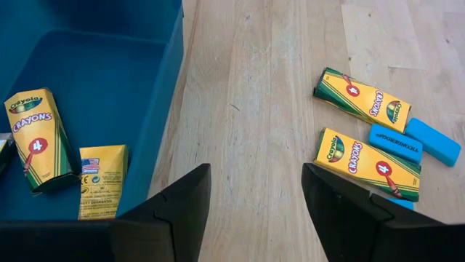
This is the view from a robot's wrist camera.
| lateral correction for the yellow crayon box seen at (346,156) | right 9.6 cm |
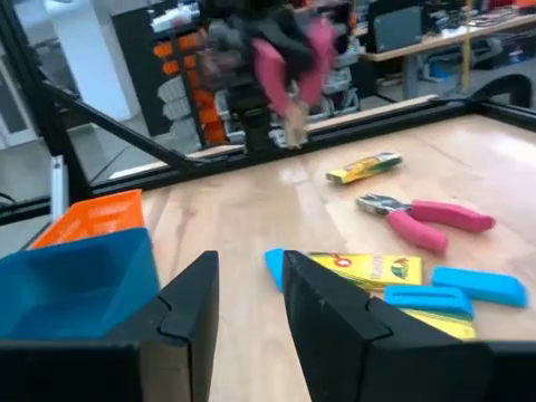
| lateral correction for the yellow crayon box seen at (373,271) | right 12.4 cm |
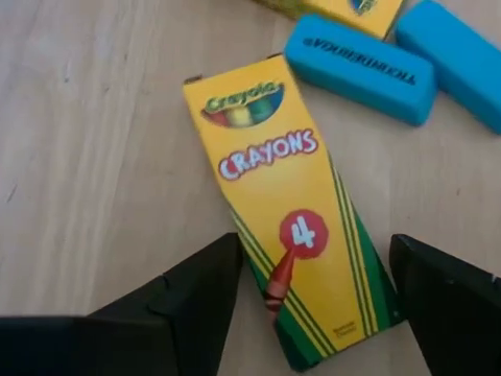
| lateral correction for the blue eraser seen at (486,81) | right 5.6 cm |
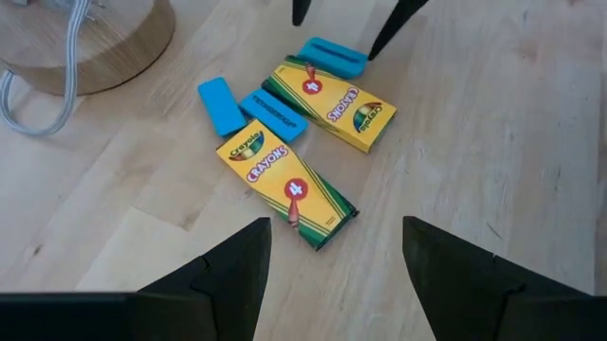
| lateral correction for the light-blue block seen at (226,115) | left 6.9 cm |
